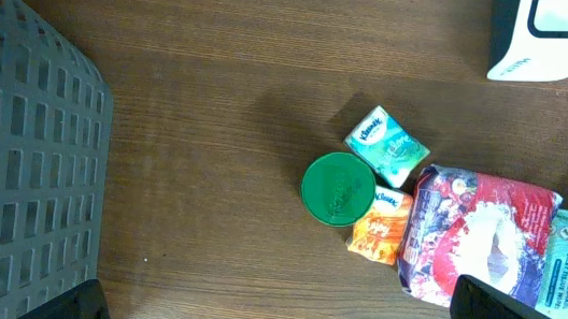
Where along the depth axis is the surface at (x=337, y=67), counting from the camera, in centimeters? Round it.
40 cm
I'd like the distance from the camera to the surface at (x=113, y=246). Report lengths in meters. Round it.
0.40 m
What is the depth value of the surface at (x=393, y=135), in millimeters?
363 mm
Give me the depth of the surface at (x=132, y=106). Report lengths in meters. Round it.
0.40 m
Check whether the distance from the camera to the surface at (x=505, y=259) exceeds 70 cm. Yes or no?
no
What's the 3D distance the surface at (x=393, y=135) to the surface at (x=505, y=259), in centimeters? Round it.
16 cm
